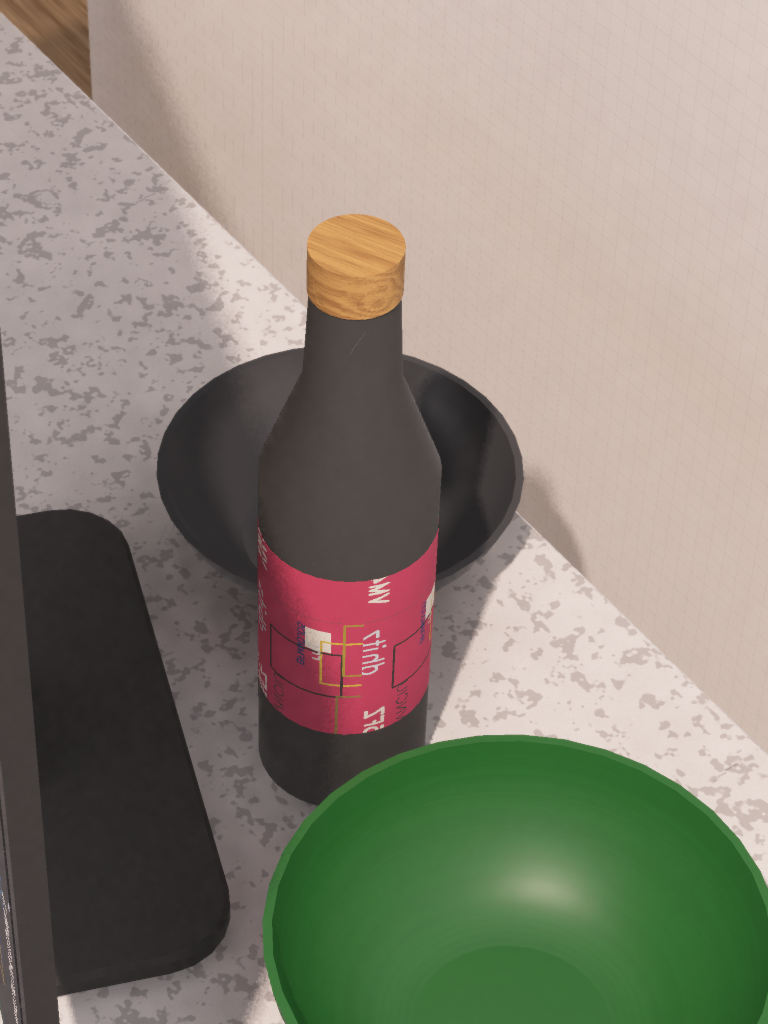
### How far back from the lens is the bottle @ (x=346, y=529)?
90.6 cm

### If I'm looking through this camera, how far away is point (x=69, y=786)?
99.4 cm

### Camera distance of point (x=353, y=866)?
94.8 cm

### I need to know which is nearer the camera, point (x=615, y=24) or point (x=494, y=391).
point (x=615, y=24)

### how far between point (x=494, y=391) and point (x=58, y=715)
37.6 cm

